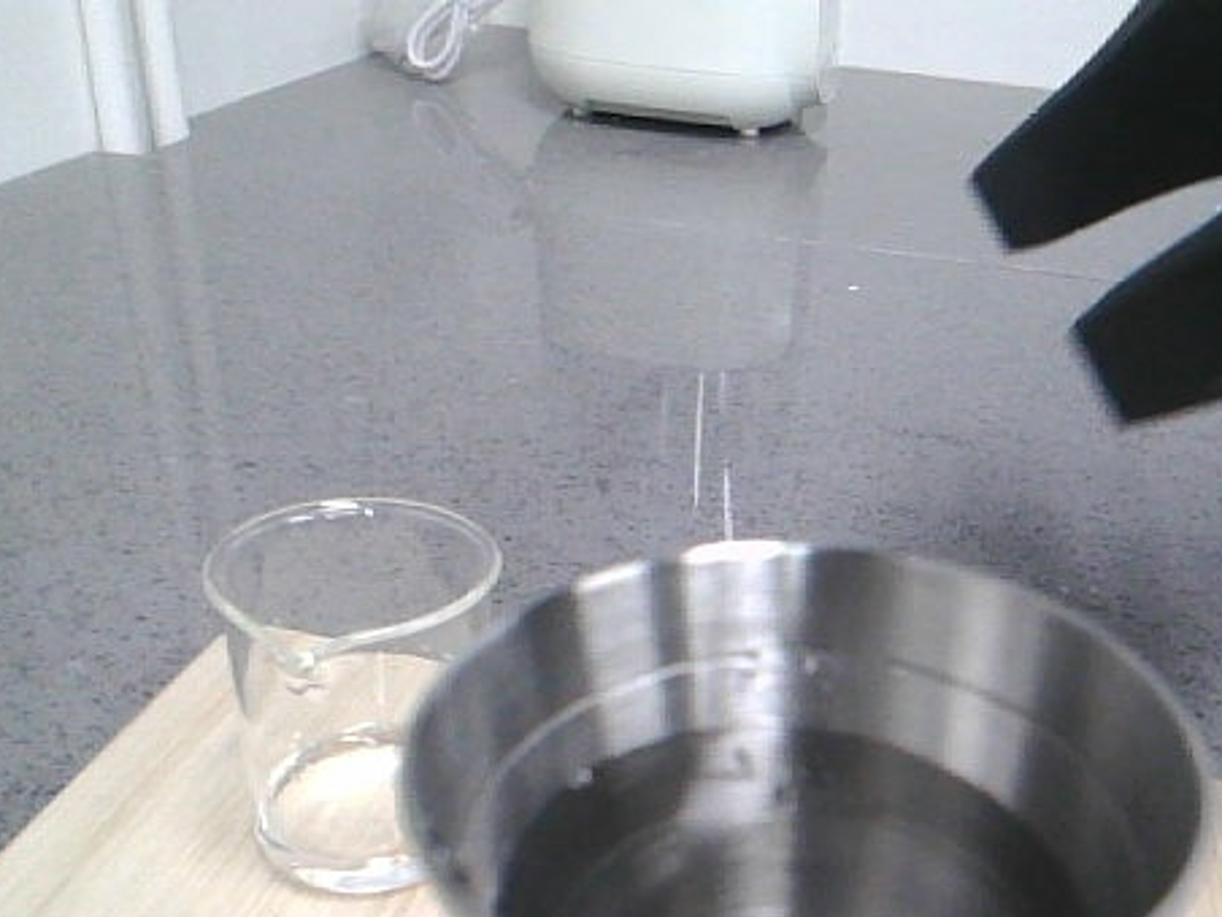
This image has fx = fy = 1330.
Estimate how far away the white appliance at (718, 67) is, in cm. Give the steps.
True span ≈ 20.6 cm
Opposite edges: (536, 67), (831, 67)
Span in pixels = 831 - 536 = 295 px
Distance from the camera = focal length × true span / span in pixels = 1330 × 20.6 / 295 = 92.9 cm
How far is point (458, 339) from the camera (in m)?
0.554
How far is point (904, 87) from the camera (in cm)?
115.1
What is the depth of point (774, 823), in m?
0.104
